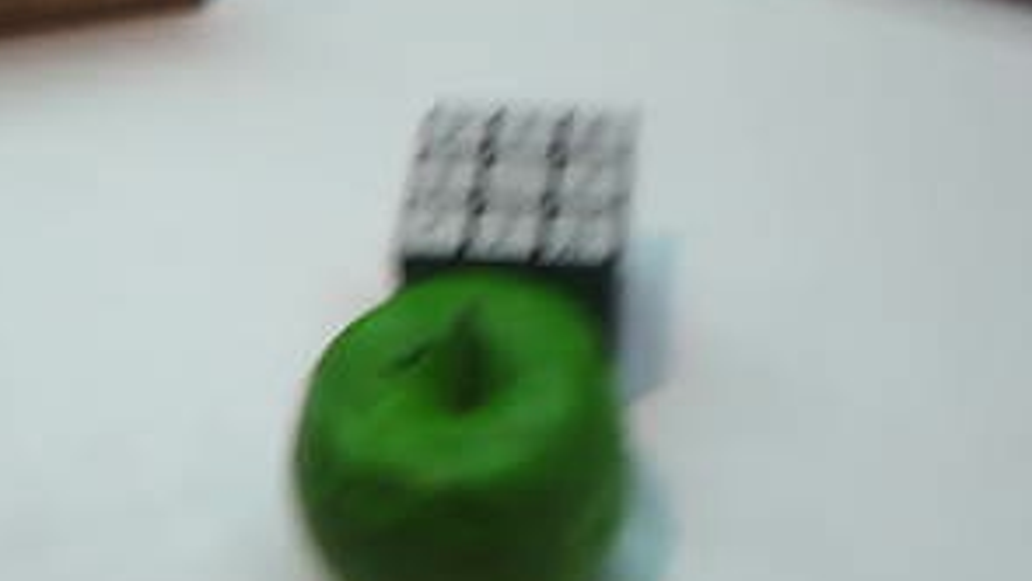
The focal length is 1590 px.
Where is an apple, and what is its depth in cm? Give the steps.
Pixel: (460, 463)
Edge pixels: (304, 515), (619, 409)
Apparent size = sqrt((619 - 304)^2 + (515 - 409)^2) = 332 px
Real size ≈ 7.3 cm
Distance from the camera = focal length * real size / apparent size = 1590 * 7.3 / 332 = 35.0 cm
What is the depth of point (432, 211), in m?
0.409
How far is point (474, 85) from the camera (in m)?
0.536
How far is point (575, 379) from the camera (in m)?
0.351
